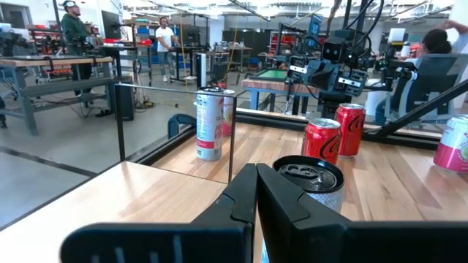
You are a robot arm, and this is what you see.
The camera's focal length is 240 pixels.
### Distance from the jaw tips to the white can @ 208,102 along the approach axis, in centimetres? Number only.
37.7

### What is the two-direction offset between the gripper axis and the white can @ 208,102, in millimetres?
left by 66, down by 49

